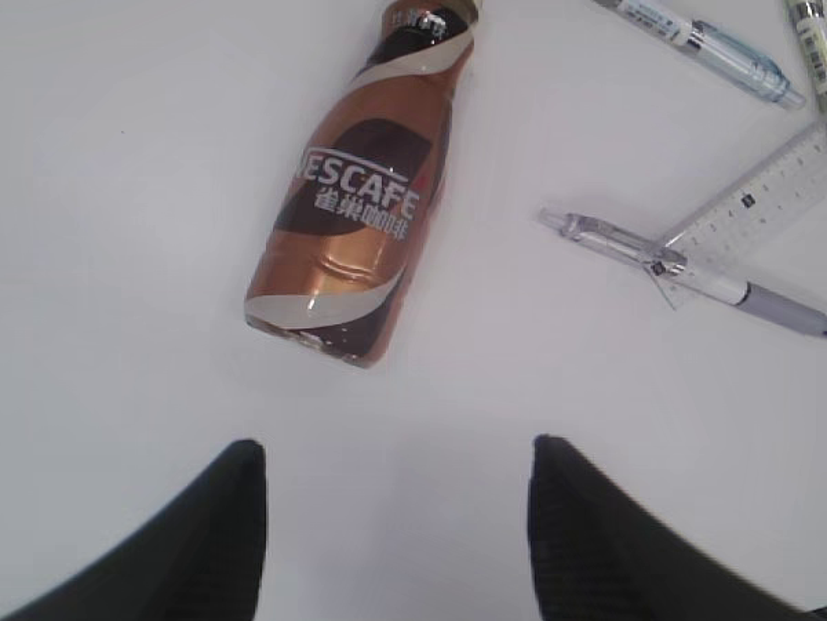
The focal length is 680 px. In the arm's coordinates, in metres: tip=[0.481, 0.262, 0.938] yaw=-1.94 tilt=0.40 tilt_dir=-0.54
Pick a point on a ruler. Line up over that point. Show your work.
Ruler: pixel (773, 196)
Going straight down, the gripper lands at: (366, 389)
Offset right in the picture ~ 0.177 m
Offset up in the picture ~ 0.086 m
Picture right, in the arm's axes = (cos(yaw), sin(yaw)) = (cos(-1.94), sin(-1.94)) = (-0.361, -0.933)
Picture up, in the arm's axes = (-sin(yaw), cos(yaw)) = (0.933, -0.361)
Move = offset right * picture right + offset up * picture up = 0.177 * (-0.361, -0.933) + 0.086 * (0.933, -0.361) = (0.016, -0.196) m
Goal = tip + move = (0.481, 0.262) + (0.016, -0.196) = (0.497, 0.066) m
Length of the move = sqrt(0.016**2 + (-0.196)**2) = 0.197 m
Lined up before moving (within 0.02 m)? 0.197 >= 0.02, so no
